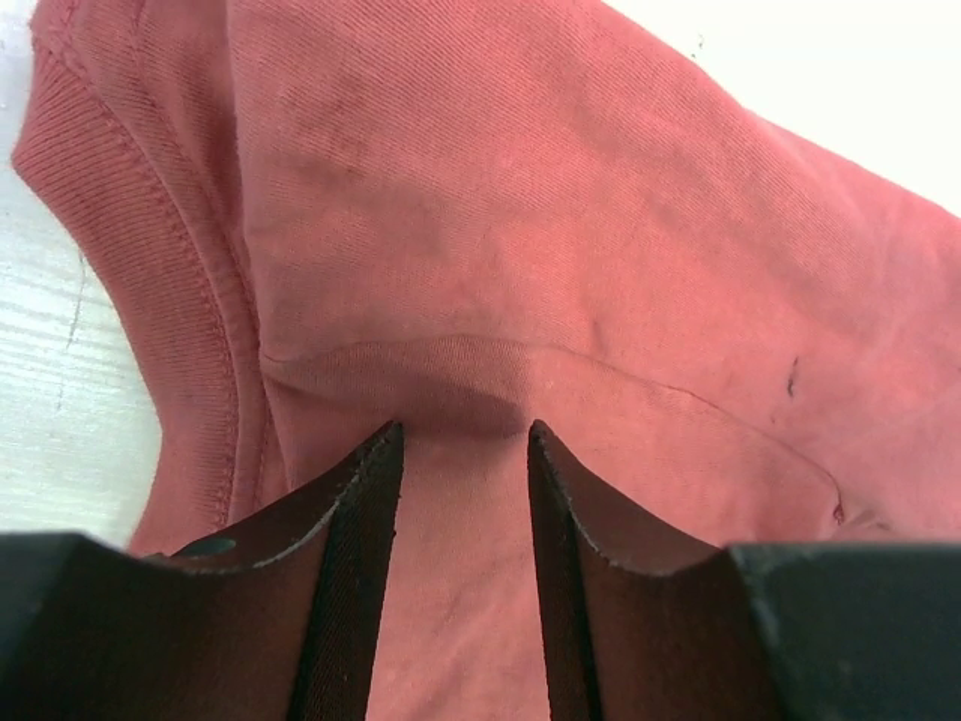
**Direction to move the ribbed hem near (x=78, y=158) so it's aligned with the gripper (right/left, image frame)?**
right

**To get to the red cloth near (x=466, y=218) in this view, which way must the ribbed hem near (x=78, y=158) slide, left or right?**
right

